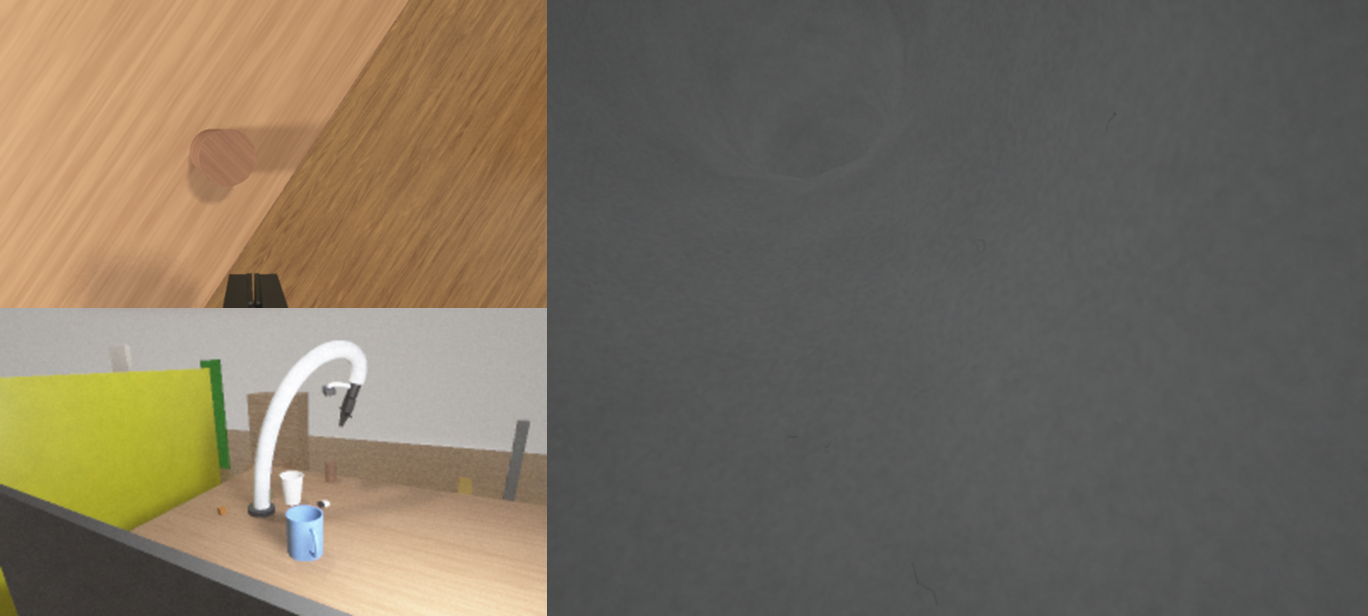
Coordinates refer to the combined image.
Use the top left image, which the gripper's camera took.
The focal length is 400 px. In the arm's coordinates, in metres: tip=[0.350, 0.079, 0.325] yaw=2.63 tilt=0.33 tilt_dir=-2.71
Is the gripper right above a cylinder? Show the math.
Cylinder: at (223, 155)
Going straight down, the gripper lands at: (192, 189)
Offset right in the image ≈ 0.015 m
Offset up in the image ≈ 0.035 m
Image right, in the arm's axes = (cos(yaw), sin(yaw)) = (cos(2.63), sin(2.63)) = (-0.872, 0.490)
Image up, in the arm's axes = (-sin(yaw), cos(yaw)) = (-0.490, -0.872)
Move = offset right · image right + offset up · image up = 0.015 · (-0.872, 0.490) + 0.035 · (-0.490, -0.872) = (-0.030, -0.023) m
New position = tip + move = (0.350, 0.079) + (-0.030, -0.023) = (0.320, 0.056) m
Distance to move = √((-0.030)² + (-0.023)²) = 0.038 m
Lined up (within 0.02 m)? 0.038 ≥ 0.02, so no
